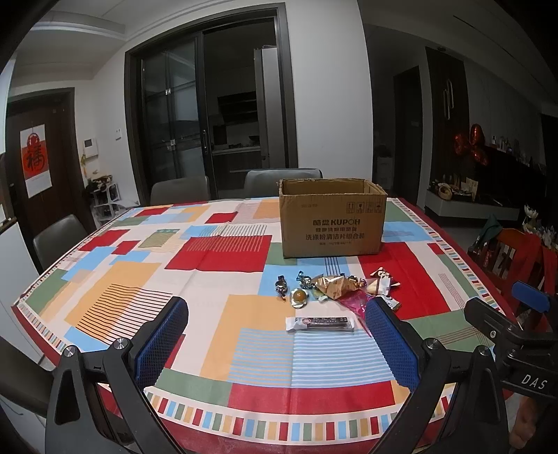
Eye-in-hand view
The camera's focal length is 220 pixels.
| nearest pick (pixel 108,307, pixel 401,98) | pixel 108,307 |
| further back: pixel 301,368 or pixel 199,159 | pixel 199,159 |
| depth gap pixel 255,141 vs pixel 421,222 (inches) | 115.9 |
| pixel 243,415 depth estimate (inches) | 7.6 |
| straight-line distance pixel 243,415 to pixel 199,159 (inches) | 75.4 |
